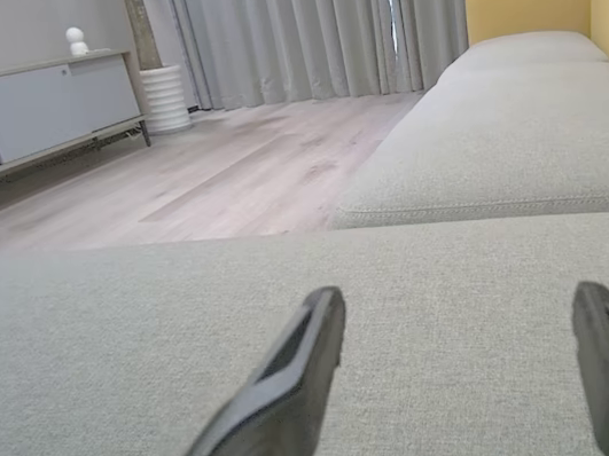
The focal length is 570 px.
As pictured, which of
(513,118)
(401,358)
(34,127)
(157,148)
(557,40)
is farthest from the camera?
(157,148)

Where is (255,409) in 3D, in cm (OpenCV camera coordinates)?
(-0.7, 2.7, 8.6)

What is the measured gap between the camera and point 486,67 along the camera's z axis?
160.0cm

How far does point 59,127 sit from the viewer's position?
2.768m

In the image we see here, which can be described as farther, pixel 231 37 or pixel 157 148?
pixel 231 37

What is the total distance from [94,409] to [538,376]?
234 millimetres

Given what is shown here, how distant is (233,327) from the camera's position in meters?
0.374

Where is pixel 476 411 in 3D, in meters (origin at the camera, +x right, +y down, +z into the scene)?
(0.078, 0.086, 0.249)

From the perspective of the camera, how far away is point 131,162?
2.968 metres

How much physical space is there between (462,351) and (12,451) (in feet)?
0.761

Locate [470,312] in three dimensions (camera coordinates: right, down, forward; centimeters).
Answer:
(9.7, 5.0, 32.4)

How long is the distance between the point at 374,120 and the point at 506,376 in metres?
2.779

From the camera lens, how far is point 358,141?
2604mm

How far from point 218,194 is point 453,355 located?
193.3cm

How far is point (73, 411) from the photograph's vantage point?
0.334 metres

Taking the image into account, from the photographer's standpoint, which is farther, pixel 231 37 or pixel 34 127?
pixel 231 37

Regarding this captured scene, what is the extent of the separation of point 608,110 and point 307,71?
3287 millimetres

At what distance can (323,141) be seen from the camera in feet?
8.934

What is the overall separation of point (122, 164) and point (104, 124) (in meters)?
0.235

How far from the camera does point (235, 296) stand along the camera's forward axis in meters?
0.416

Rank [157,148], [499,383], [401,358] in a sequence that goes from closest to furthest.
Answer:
[499,383], [401,358], [157,148]

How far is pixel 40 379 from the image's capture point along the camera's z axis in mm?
375

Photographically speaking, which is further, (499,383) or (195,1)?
(195,1)
